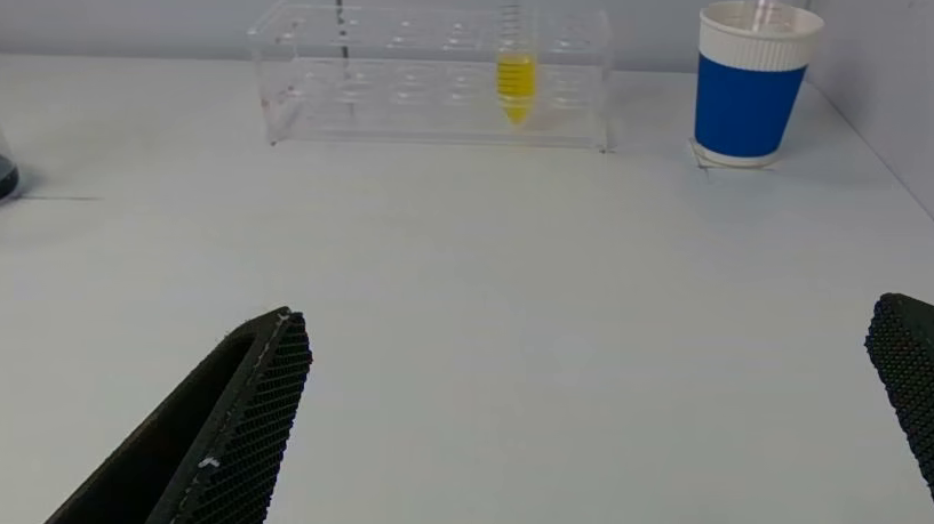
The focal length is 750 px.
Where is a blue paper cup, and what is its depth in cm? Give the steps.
Position in the image: (751, 62)
Endpoints: (753, 167), (761, 31)
Size in pixels = √((761 - 753)² + (167 - 31)²) = 136 px
Real size ≈ 9.0 cm
Depth = focal length · real size / size in pixels = 750 · 9.0 / 136 = 49.6 cm
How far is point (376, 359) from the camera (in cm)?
33.2
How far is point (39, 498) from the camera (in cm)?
26.5
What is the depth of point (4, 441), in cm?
28.7
